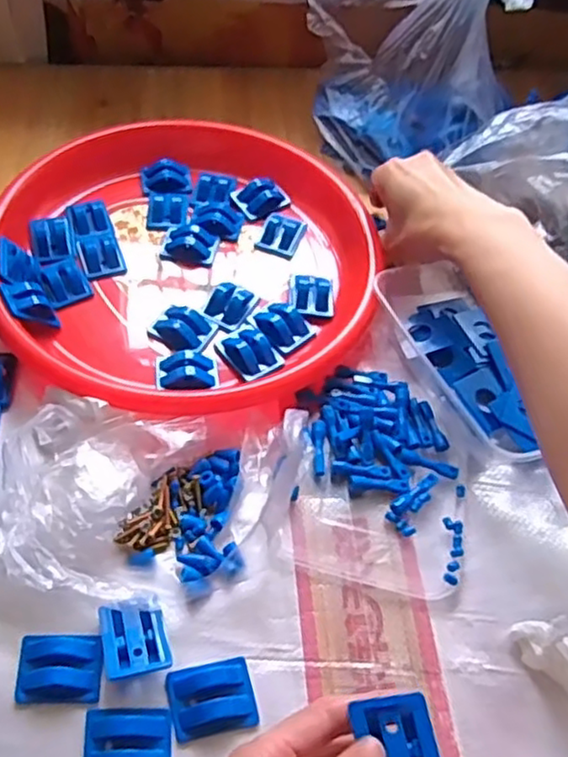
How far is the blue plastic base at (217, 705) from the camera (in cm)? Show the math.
Edges: (169, 709), (253, 691)
Physical size ~ 4.5 cm
Size in pixels = sqrt((253 - 169)**2 + (709 - 691)**2) = 86 px
Focal length ~ 670 px
Distance = focal length * physical size / size in pixels = 670 * 4.5 / 86 = 35.1 cm
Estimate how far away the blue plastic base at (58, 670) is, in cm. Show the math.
Edges: (17, 670), (102, 670)
Physical size ~ 4.5 cm
Size in pixels = 102 - 17 = 85 px
Distance = focal length * physical size / size in pixels = 670 * 4.5 / 85 = 35.5 cm
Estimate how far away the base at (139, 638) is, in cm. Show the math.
Edges: (128, 605), (128, 679)
Physical size ~ 4.0 cm
Size in pixels = 679 - 605 = 74 px
Distance = focal length * physical size / size in pixels = 670 * 4.0 / 74 = 36.2 cm
